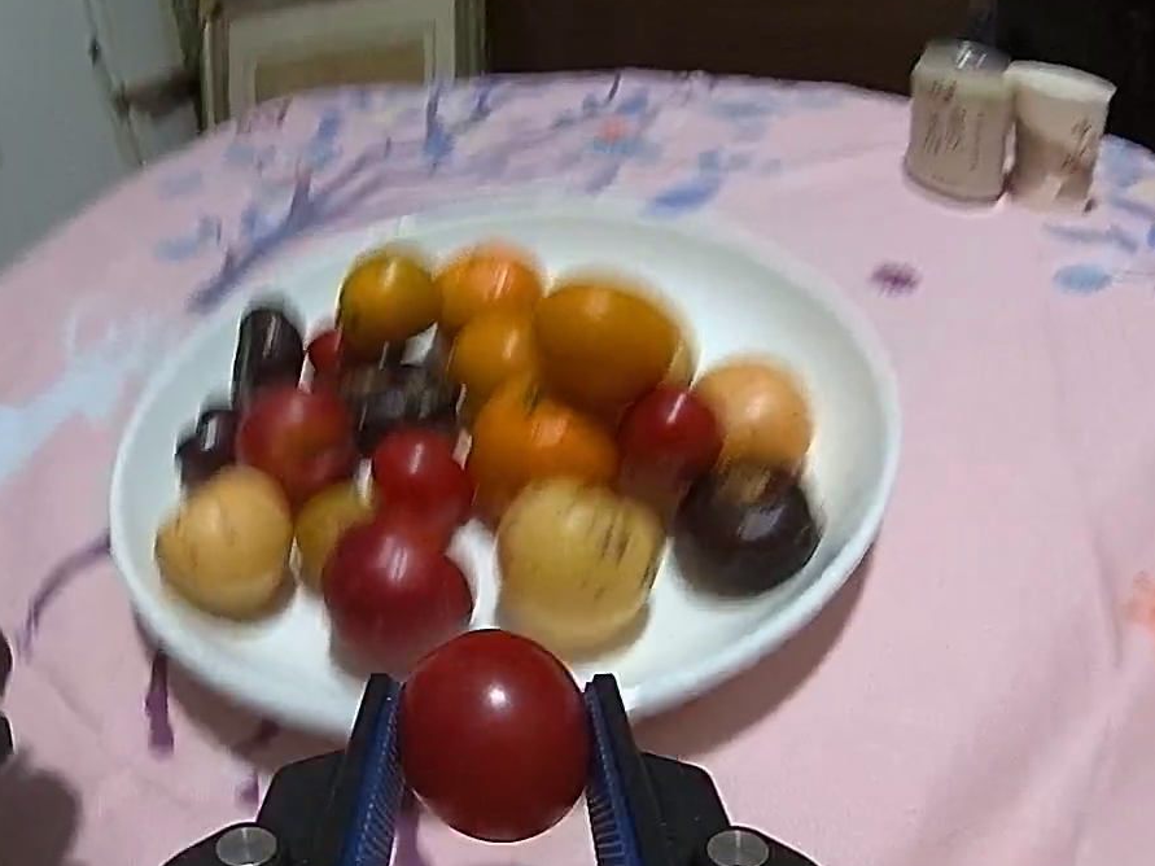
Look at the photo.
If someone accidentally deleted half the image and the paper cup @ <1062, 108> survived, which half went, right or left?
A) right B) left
B) left
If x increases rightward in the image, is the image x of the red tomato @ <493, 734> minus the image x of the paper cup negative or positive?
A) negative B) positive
A) negative
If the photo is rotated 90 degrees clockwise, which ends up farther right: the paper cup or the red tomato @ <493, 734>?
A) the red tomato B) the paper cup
B) the paper cup
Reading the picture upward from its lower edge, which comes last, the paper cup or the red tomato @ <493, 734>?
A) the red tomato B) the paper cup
B) the paper cup
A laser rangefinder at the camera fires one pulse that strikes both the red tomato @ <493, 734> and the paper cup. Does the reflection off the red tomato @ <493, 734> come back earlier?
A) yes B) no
A) yes
